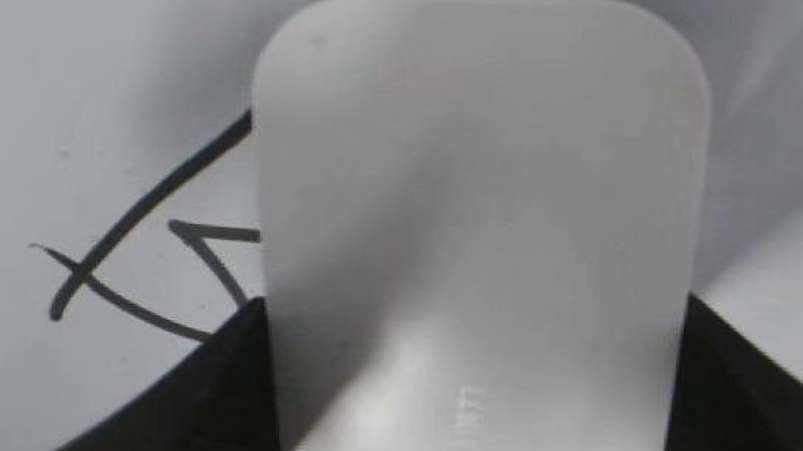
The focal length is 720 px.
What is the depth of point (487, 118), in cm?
9.8
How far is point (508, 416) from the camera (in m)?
0.110
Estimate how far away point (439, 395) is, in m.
0.109
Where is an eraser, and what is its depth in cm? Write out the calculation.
Position in the image: (473, 235)
Opposite edges: (266, 280), (688, 280)
Size in pixels = 688 - 266 = 422 px
Actual size ≈ 6.1 cm
Distance from the camera = focal length × actual size / size in pixels = 720 × 6.1 / 422 = 10.4 cm
